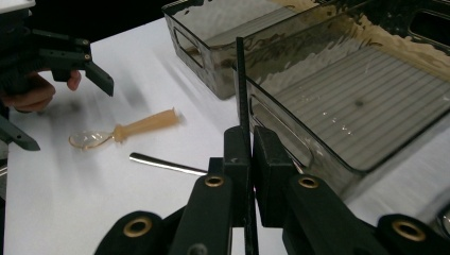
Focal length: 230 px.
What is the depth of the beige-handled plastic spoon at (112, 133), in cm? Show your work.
Physical size ≈ 13.8 cm
Opposite edges: (72, 144), (178, 117)
Apparent size = √((178 − 72)² + (144 − 117)²) = 109 px
Distance = focal length × physical size ÷ apparent size = 230 × 13.8 ÷ 109 = 29.1 cm
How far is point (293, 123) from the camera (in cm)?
17.7
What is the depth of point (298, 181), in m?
0.069
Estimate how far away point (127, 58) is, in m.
0.400
